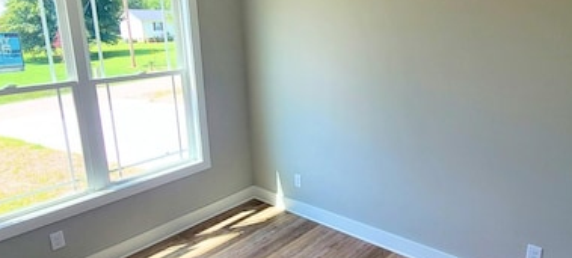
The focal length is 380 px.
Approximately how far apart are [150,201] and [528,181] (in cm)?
273

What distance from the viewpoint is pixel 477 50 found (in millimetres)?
2151

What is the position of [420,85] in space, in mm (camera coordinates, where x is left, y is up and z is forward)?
(-907, 294, 2461)

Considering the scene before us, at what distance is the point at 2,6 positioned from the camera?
95.1 inches

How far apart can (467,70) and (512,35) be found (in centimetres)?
32

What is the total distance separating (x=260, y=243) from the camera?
318cm

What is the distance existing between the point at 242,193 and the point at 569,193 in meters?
2.75

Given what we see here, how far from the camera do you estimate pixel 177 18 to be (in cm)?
315

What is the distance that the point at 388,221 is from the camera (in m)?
2.93

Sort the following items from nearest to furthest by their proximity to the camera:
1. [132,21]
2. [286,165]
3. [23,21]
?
1. [23,21]
2. [132,21]
3. [286,165]

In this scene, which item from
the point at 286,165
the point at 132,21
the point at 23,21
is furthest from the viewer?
the point at 286,165

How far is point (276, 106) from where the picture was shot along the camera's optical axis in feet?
11.4

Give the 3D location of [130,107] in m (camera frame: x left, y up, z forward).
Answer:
(1.17, 0.17, 3.07)

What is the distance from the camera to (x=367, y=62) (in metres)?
2.71

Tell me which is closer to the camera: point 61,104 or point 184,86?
point 61,104

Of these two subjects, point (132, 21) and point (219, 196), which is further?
point (219, 196)

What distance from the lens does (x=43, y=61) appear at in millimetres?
2601

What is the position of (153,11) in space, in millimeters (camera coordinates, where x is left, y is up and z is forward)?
(1006, 917, 3038)

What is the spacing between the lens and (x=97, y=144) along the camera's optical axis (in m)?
2.90

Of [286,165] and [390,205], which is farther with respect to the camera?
[286,165]

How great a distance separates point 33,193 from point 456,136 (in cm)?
279

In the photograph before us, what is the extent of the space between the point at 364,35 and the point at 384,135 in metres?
0.74

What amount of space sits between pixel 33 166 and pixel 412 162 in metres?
2.54
